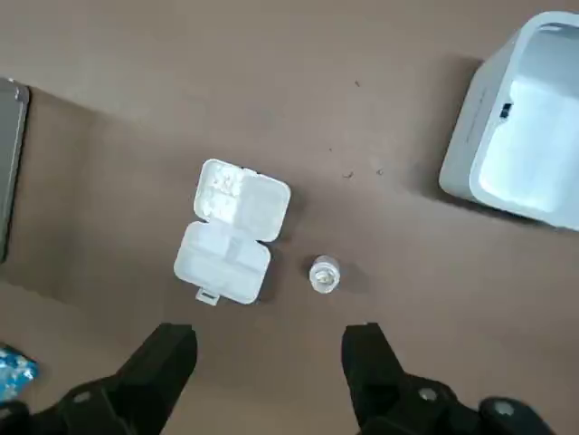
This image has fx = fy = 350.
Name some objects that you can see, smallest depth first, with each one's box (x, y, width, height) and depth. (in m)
white plastic bin: [440, 12, 139, 218]; 0.372 m
small white bottle: [309, 256, 31, 38]; 0.384 m
white plastic bin: [174, 160, 116, 145]; 0.427 m
gray tray: [0, 78, 30, 184]; 0.430 m

